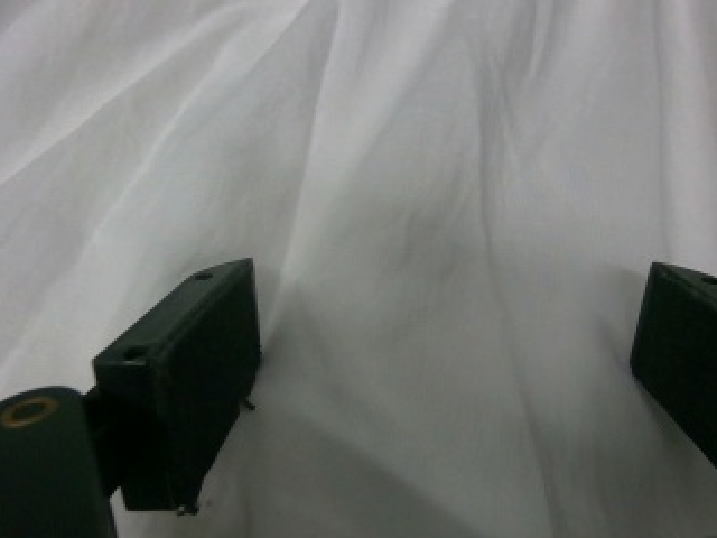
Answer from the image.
The z-distance from the camera to the point at (453, 420) is 12.4 cm.
The point at (323, 391) is at a depth of 12.9 cm.
The z-distance from the camera to the point at (462, 433) is 12.2 cm.
From the viewpoint of this photo, the point at (261, 397) is 12.4 cm away.
The point at (588, 202) is at a depth of 14.0 cm.
The point at (462, 433) and the point at (453, 420) are 0.4 cm apart.
From the viewpoint of this photo, the point at (711, 238) is 13.5 cm away.
